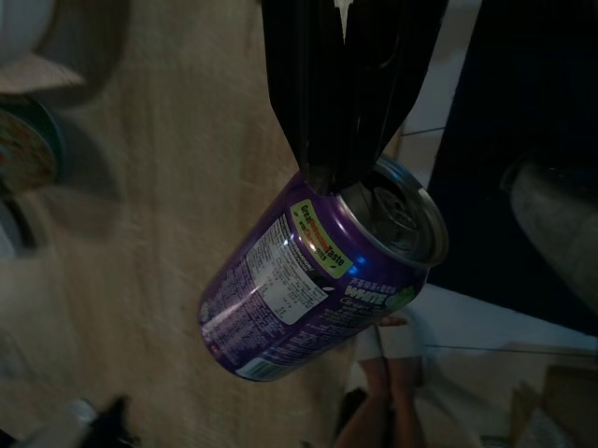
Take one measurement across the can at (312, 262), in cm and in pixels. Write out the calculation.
Physical size ~ 5.9 cm
Edge pixels: (275, 198), (354, 334)
Size in pixels = sqrt((354 - 275)**2 + (334 - 198)**2) = 157 px
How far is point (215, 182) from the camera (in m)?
0.229
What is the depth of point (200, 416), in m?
0.340
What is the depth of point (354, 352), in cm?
24.1
